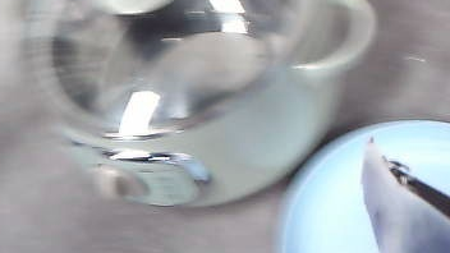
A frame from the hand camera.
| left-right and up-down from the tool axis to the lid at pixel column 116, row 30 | 5 cm to the left, then 9 cm down |
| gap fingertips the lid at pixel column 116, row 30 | 40 cm |
